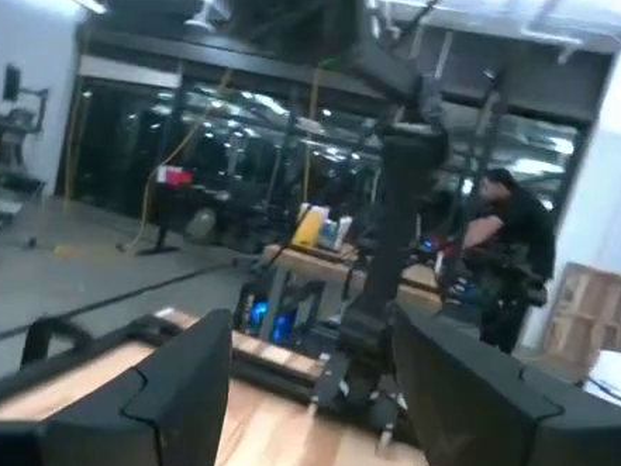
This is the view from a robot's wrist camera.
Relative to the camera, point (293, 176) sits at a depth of 5.04 meters.
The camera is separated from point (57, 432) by 0.03 meters.
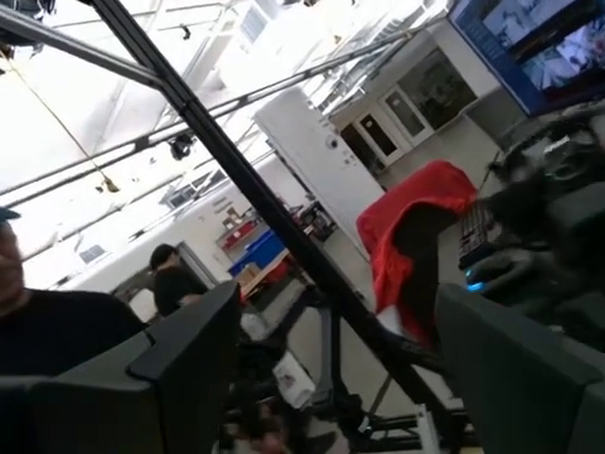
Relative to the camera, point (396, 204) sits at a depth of 1.68 meters.
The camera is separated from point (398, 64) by 5.14 meters.
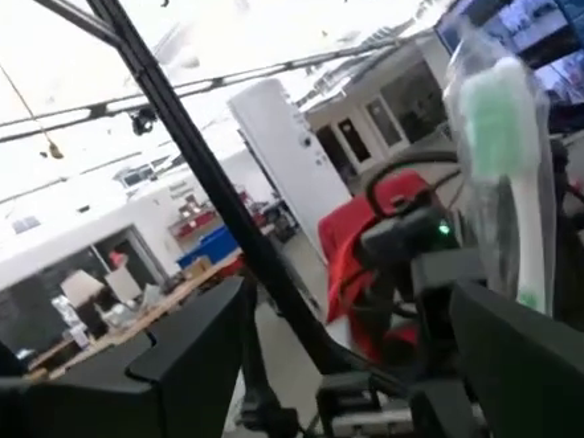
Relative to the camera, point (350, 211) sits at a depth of 1.70 meters.
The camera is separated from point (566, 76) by 0.87 meters.
